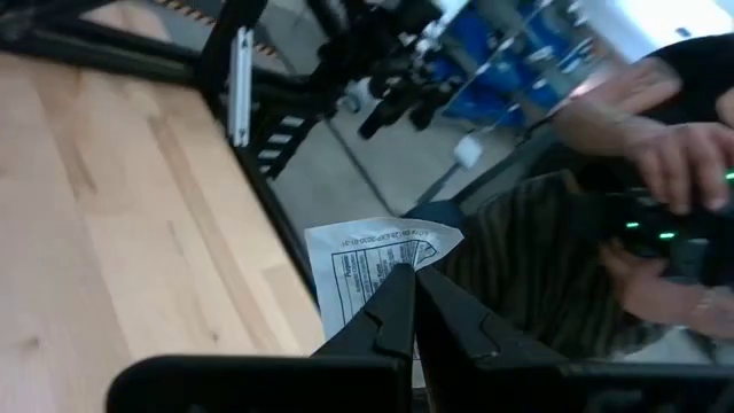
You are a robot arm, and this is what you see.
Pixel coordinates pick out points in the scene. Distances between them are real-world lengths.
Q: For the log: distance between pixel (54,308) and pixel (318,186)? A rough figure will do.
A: approximately 1540 millimetres
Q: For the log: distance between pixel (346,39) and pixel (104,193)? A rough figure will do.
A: approximately 460 millimetres
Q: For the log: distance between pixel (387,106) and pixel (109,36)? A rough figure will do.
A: approximately 384 millimetres
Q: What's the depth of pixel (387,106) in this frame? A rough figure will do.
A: approximately 611 millimetres
